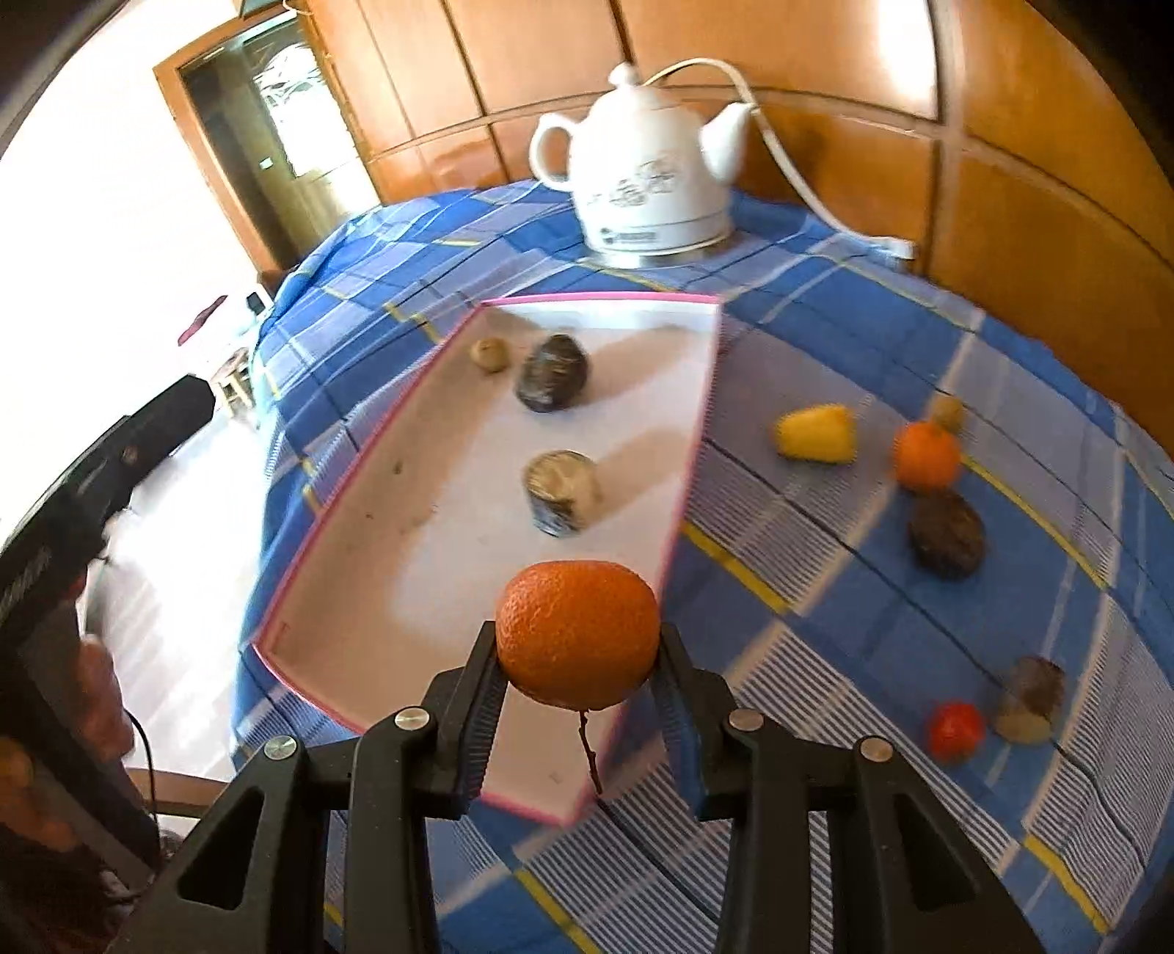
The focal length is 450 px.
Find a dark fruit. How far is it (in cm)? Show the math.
Location: (552, 371)
Opposite edges: (529, 408), (578, 343)
Span in pixels = √((578 - 529)² + (408 - 343)²) = 81 px
True span ≈ 4.8 cm
Distance from the camera = focal length · true span / span in pixels = 450 · 4.8 / 81 = 26.7 cm
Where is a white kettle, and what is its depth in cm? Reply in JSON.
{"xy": [646, 188], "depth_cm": 29.8}
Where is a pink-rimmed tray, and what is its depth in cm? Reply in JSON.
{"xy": [694, 434], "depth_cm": 19.8}
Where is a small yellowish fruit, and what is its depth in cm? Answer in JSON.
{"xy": [490, 354], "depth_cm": 29.3}
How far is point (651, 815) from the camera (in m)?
0.14
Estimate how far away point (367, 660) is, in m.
0.20
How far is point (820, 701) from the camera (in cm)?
15.1
